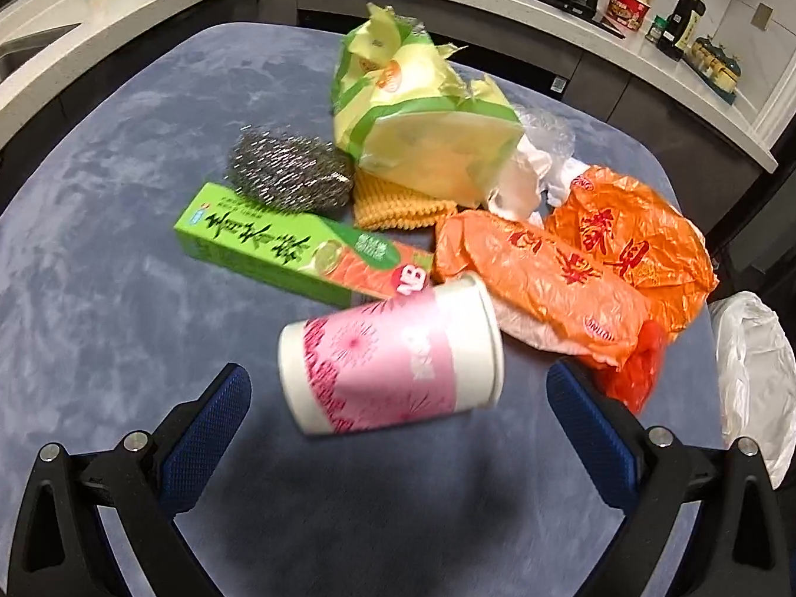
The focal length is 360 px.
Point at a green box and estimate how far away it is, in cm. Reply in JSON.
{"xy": [327, 260], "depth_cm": 18.8}
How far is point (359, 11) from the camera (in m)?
0.616
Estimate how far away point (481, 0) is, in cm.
53.8
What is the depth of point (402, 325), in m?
0.135
